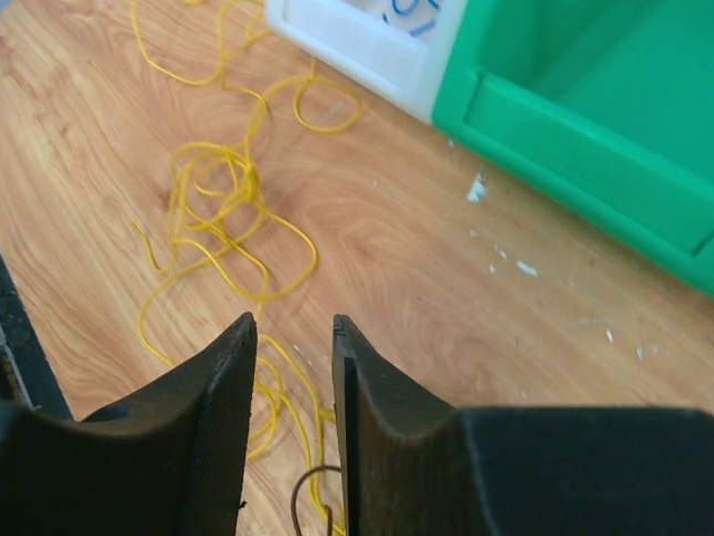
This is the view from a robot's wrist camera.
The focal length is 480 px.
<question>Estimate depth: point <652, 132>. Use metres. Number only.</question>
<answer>0.205</answer>
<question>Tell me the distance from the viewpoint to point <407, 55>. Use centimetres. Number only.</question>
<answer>20.1</answer>
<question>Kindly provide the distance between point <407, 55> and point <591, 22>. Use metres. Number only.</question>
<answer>0.091</answer>
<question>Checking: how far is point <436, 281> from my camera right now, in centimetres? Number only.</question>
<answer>21.1</answer>
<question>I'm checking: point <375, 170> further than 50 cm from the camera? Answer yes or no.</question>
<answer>no</answer>
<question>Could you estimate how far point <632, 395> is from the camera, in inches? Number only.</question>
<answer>6.9</answer>
